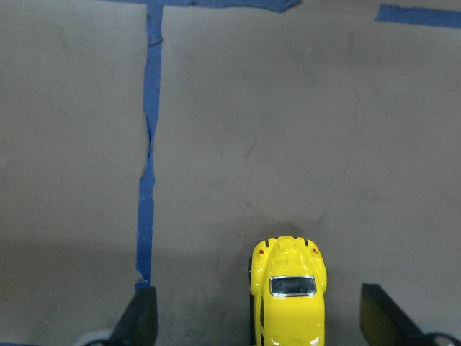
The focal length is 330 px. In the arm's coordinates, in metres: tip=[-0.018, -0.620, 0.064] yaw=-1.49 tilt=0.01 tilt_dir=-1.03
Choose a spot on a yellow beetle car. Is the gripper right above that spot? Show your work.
Yellow beetle car: at (287, 272)
Spot straight below the gripper: (251, 264)
Offset right in the image ≈ 0.020 m
Offset up in the image ≈ -0.002 m
Image right, in the arm's axes = (cos(yaw), sin(yaw)) = (cos(-1.49), sin(-1.49)) = (0.081, -0.997)
Image up, in the arm's axes = (-sin(yaw), cos(yaw)) = (0.997, 0.081)
Move = offset right × image right + offset up × image up = 0.020 × (0.081, -0.997) + (-0.002) × (0.997, 0.081) = (0.000, -0.020) m
Target = tip + move = (-0.018, -0.620) + (0.000, -0.020) = (-0.018, -0.640) m
Distance to move = √(0.000² + (-0.020)²) = 0.02000 m
Lined up (within 0.02 m)? 0.02000 ≥ 0.02, so no
